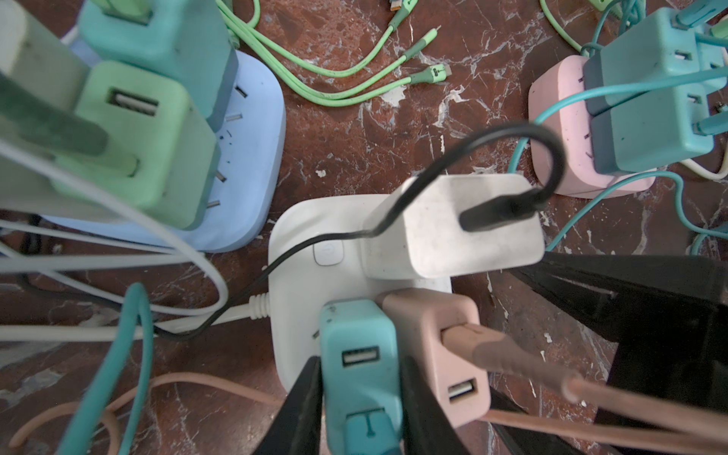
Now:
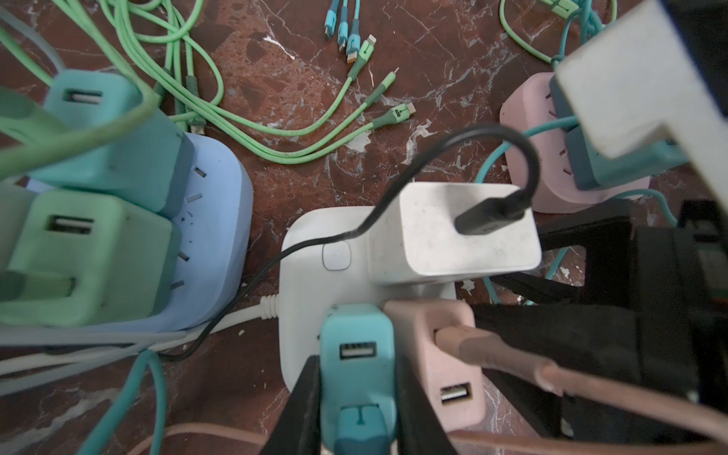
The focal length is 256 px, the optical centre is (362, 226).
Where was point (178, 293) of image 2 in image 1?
[212, 213]
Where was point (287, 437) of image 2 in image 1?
on the gripper
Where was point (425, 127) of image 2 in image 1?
[459, 93]
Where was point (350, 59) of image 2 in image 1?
[394, 7]
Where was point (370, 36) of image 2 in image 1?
out of view
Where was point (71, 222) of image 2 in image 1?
[132, 101]
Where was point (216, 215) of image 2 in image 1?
[256, 139]
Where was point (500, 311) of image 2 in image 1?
moved
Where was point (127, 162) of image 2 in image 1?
[189, 50]
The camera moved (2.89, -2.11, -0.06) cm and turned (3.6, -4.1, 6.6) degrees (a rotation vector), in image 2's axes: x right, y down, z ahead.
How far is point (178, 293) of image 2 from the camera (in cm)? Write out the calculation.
Same point in image 1: (212, 213)
Lens distortion: small
Without the rotation = (212, 213) rotated by (-3.6, 4.1, -6.6) degrees = (236, 245)
Disparity in x = 236 - 178 = 58 px
Pixels from centre = 236 - 362 = -126 px
Depth = (focal length * move right - pixels from centre * move ahead) / disparity = (256 * 2.89 - (-126) * (-0.06)) / 58 = (739.84 - 7.56) / 58 = 732.28 / 58 = 12.6 cm
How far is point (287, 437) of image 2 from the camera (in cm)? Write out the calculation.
Same point in image 1: it moves with the camera, so can't triangulate
Depth ~ 6.0 cm
